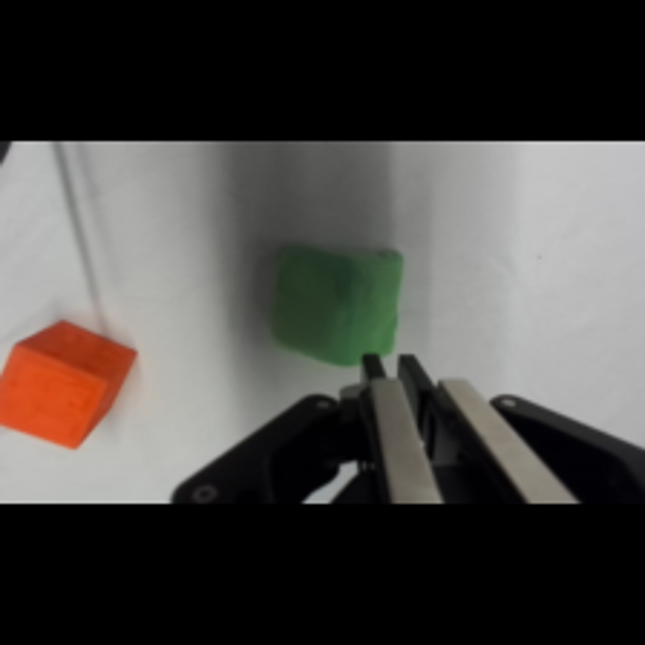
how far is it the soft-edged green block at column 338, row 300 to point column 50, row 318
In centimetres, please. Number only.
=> 20.2
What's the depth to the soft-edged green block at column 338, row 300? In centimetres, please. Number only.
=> 22.9
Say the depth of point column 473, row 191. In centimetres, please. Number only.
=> 26.8
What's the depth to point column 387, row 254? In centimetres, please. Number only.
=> 26.1
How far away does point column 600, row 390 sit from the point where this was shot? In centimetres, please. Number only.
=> 34.2
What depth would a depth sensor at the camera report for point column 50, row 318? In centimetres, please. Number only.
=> 24.4
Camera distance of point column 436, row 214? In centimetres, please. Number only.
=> 26.8
